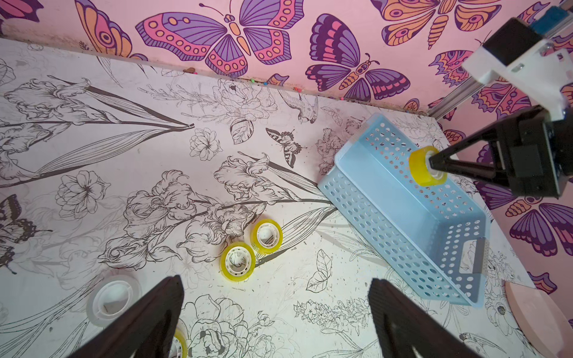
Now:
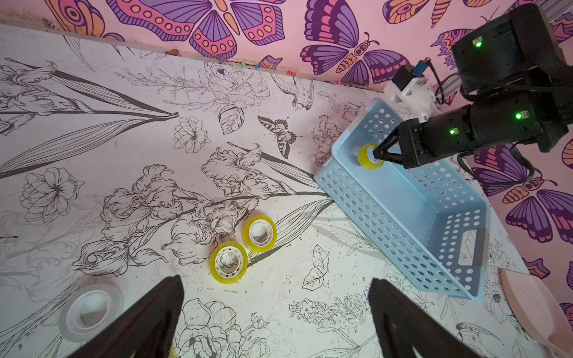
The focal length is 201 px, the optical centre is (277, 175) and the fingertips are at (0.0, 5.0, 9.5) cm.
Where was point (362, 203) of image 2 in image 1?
[363, 210]
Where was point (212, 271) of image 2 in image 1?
[222, 269]
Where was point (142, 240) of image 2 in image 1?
[160, 238]
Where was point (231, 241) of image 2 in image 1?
[240, 242]
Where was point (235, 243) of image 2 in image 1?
[244, 244]
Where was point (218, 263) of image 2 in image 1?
[228, 262]
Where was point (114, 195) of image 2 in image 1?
[135, 197]
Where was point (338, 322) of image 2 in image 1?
[341, 325]
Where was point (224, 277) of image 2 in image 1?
[234, 275]
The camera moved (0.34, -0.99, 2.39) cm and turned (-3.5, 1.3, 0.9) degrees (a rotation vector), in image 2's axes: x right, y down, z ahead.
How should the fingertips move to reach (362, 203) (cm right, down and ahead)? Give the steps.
Same point in image 1: (363, 210)
Lens distortion: small
Without the rotation = (363, 210) rotated by (3.5, -1.3, -0.9) degrees = (357, 196)
Parallax in y = 196 - 203 = -7 px, too small to triangulate
Estimated depth: about 31.8 cm
Right of the camera: about 13.5 cm
Down from the camera: about 4.1 cm
Offset = (right, down, depth) - fingertips = (13.5, 4.1, 31.8) - (0.0, 5.0, 9.5) = (13.5, -0.9, 22.3) cm
Would closing now pinch that exact spot? no
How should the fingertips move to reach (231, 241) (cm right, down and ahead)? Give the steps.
Same point in image 1: (240, 242)
Lens distortion: small
Without the rotation = (240, 242) rotated by (3.5, -1.3, -0.9) degrees = (237, 229)
Parallax in y = 229 - 241 = -12 px
Pixels from centre = 229 - 175 = 54 px
Depth = (focal length * move down - pixels from centre * move ahead) / parallax = (201 * (-0.99) - 54 * 2.39) / (-12) = (-198.99 - 129.06) / (-12) = -328.05 / (-12) = 27.3 cm
Right of the camera: about -6.2 cm
Down from the camera: about 8.4 cm
Offset = (right, down, depth) - fingertips = (-6.2, 8.4, 27.3) - (0.0, 5.0, 9.5) = (-6.2, 3.4, 17.8) cm
Would closing now pinch that exact spot? no
